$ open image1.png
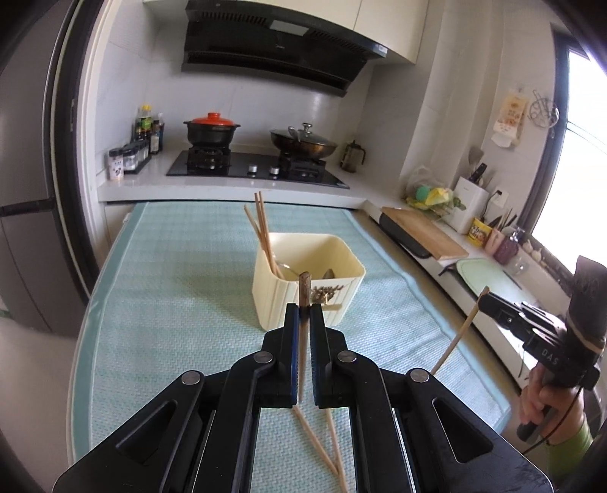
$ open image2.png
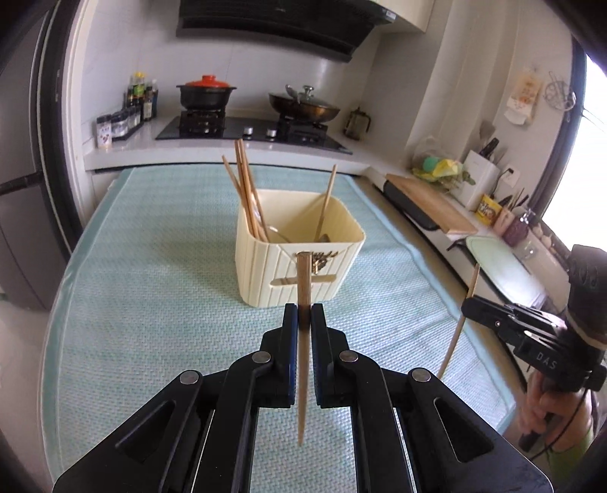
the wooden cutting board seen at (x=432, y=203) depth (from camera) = 65.5 centimeters.
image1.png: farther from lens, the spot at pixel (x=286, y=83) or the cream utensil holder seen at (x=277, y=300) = The spot at pixel (x=286, y=83).
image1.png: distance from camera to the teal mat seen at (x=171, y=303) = 37.4 centimeters.
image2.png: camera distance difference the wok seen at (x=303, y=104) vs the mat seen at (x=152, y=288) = 46.5 centimeters.
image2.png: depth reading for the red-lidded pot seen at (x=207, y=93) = 67.7 centimeters.
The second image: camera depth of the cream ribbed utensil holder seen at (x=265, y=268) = 28.3 centimeters.
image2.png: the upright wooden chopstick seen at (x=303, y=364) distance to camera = 12.0 centimeters.
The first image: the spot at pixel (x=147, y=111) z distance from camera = 80.7 centimeters.
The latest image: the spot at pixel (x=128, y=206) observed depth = 42.7 centimeters.
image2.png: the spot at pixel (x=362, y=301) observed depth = 39.1 centimeters.
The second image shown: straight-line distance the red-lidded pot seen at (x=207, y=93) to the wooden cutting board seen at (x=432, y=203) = 88.5 centimeters.
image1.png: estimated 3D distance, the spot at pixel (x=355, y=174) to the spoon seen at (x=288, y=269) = 106.0 centimeters.
